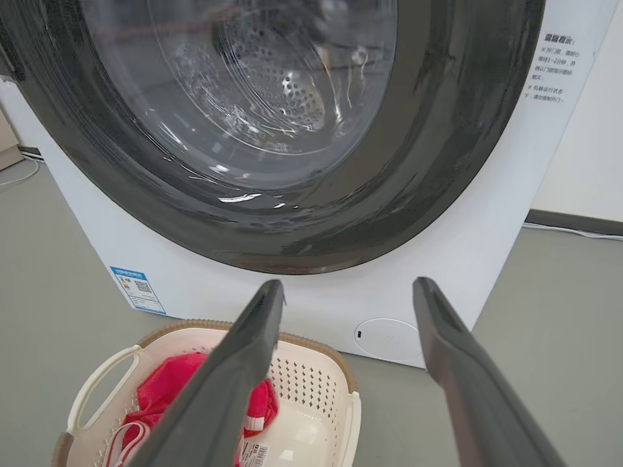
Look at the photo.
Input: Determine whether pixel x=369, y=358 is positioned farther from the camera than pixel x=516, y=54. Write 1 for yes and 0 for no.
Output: 1
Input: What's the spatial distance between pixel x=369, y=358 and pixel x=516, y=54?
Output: ~50.8 centimeters
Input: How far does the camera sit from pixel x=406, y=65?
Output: ~26.6 centimeters
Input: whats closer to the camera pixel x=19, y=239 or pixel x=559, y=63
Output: pixel x=559, y=63
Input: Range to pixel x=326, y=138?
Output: ~37.5 centimeters
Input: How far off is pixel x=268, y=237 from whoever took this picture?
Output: ~41.1 centimeters
